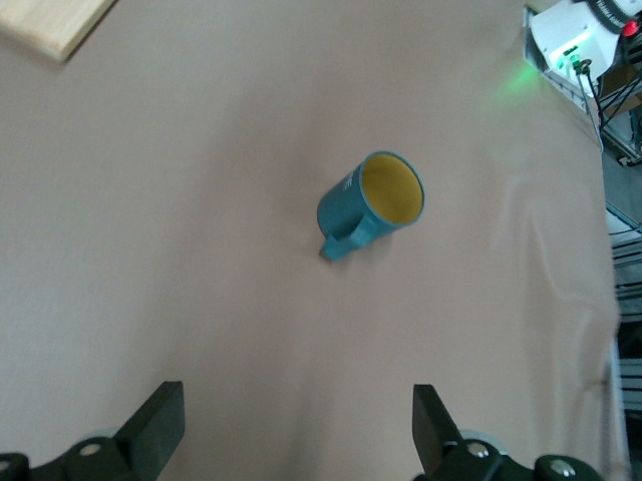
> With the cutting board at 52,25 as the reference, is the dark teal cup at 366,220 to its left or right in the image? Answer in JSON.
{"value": "right"}
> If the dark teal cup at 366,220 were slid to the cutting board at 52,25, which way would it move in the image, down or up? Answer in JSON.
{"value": "up"}
